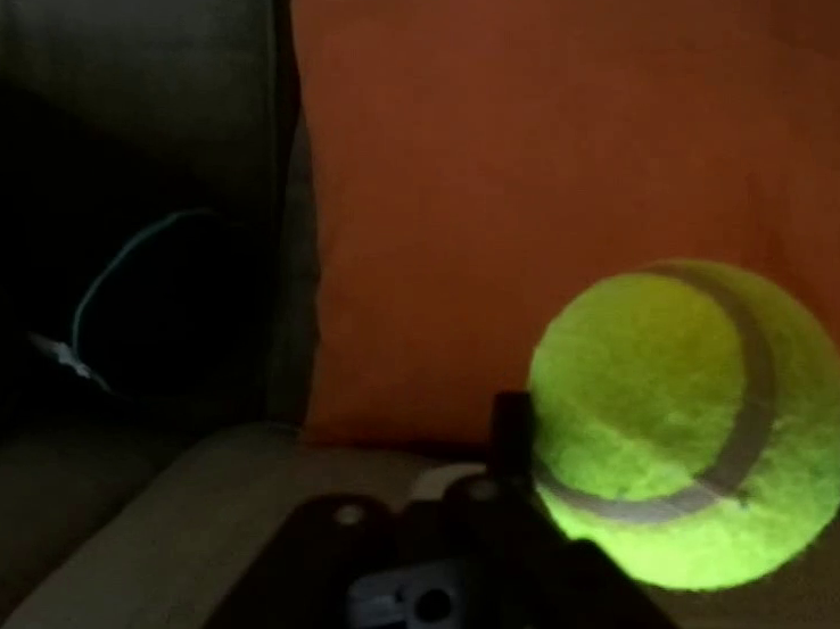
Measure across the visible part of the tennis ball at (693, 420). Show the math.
Physical size ≈ 6.1 cm
Opposite edges: (683, 261), (704, 591)
Size in the image = √((704 - 683)² + (591 - 261)²) = 331 px
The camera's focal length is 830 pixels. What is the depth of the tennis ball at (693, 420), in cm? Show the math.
Distance = focal length × physical size / size in the image = 830 × 6.1 / 331 = 15.3 cm
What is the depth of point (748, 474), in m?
0.143
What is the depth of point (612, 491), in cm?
14.8
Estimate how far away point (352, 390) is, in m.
0.535
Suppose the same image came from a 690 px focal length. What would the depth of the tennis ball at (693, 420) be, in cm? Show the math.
Distance = focal length × physical size / size in the image = 690 × 6.1 / 331 = 12.7 cm
